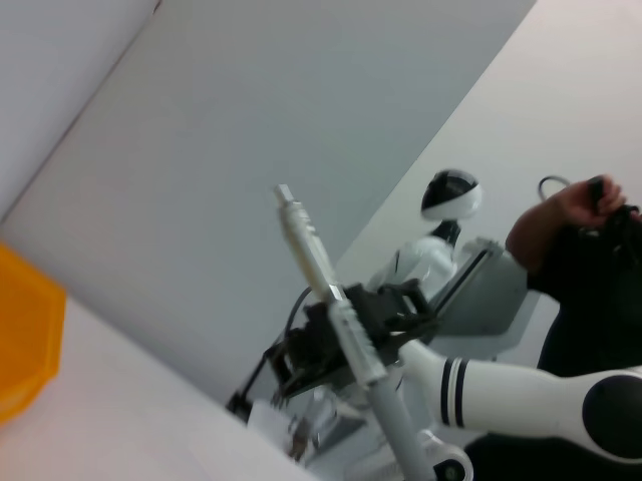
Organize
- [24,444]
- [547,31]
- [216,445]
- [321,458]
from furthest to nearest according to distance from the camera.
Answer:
[547,31]
[321,458]
[216,445]
[24,444]

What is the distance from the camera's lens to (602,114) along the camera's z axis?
2630 mm

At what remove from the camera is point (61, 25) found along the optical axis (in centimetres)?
65.5

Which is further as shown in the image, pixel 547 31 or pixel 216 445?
pixel 547 31

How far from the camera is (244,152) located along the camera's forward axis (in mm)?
834

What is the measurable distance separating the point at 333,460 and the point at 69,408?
5.459 feet

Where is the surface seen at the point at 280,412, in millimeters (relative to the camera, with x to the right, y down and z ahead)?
(-137, 694, 2505)

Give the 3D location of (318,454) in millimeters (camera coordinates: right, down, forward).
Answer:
(15, 732, 2122)

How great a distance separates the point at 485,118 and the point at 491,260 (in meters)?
0.84

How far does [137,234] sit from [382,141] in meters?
0.36

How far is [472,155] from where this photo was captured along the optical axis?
2659mm

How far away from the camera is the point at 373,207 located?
837mm

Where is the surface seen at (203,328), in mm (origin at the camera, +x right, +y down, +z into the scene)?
(-155, 120, 858)

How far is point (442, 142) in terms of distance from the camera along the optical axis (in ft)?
8.74

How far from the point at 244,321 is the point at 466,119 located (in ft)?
6.72

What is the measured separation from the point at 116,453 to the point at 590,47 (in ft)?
8.68

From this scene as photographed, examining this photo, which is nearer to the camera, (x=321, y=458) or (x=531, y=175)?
(x=321, y=458)

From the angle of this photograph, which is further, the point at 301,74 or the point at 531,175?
the point at 531,175

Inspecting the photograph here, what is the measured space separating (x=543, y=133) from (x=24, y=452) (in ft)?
8.36

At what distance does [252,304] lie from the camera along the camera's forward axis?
854 millimetres

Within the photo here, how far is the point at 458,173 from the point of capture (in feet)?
7.01

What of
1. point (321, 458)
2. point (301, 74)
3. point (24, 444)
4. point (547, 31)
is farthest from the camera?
point (547, 31)

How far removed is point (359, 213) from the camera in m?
0.84
